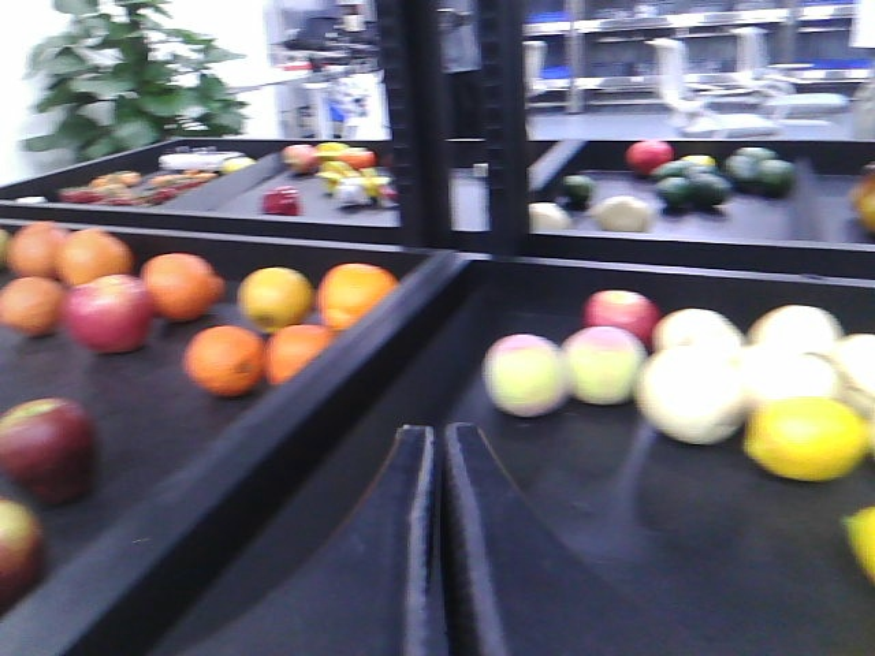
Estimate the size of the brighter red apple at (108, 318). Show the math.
True size ≈ 9.1 cm
Opposite edges: (108, 276), (108, 351)
Size in the image = 351 - 276 = 75 px
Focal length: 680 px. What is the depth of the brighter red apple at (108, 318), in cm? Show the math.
Distance = focal length × true size / size in the image = 680 × 9.1 / 75 = 82.5 cm
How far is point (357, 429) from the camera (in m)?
0.608
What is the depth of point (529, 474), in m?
0.570
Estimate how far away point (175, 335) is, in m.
0.881
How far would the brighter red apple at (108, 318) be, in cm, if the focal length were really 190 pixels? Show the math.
Distance = focal length × true size / size in the image = 190 × 9.1 / 75 = 23.1 cm
